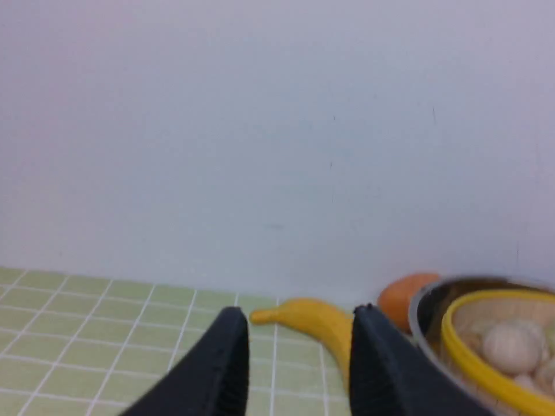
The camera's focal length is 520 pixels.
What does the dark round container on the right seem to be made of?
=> Possibly metal or plastic
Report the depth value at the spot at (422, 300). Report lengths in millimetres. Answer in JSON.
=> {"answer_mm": 489}
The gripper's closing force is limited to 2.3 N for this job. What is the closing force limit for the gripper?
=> The closing force limit is 2.3 N.
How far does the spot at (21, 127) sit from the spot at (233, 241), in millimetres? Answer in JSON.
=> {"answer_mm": 230}
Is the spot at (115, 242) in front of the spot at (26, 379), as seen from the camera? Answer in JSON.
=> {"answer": false}
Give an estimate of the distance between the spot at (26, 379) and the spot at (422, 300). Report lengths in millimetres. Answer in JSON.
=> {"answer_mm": 344}
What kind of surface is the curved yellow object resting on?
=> A pale, greenish surface with lines
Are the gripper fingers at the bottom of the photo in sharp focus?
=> No, the gripper fingers look dark and blurry.
